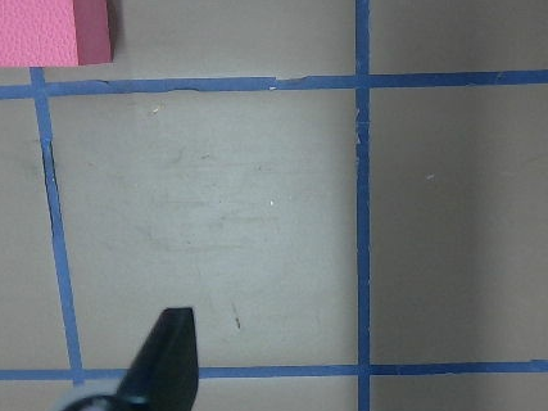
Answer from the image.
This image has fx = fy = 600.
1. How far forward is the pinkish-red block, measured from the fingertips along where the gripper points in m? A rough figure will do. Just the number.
0.23
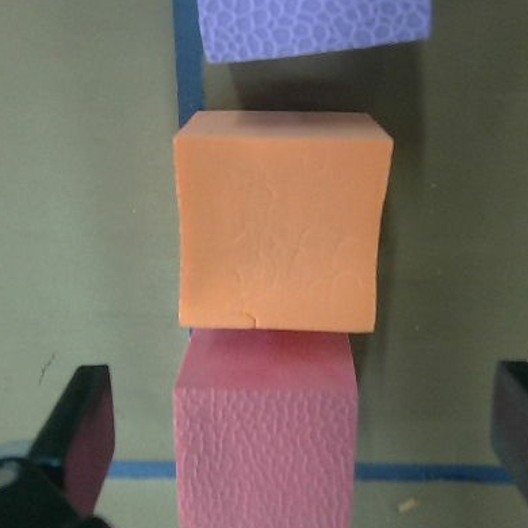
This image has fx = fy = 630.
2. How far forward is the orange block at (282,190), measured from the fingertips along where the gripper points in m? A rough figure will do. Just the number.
0.03
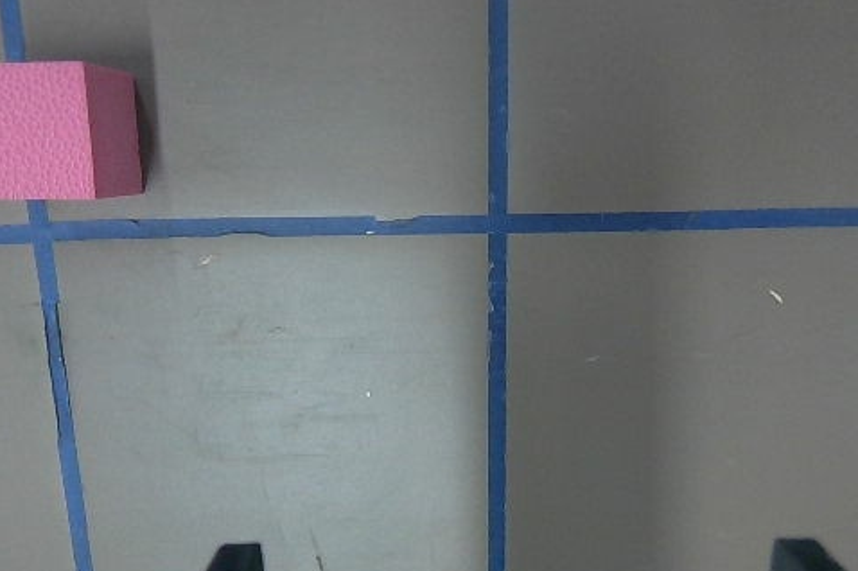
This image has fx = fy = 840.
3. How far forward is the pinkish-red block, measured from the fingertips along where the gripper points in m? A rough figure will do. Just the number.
0.23
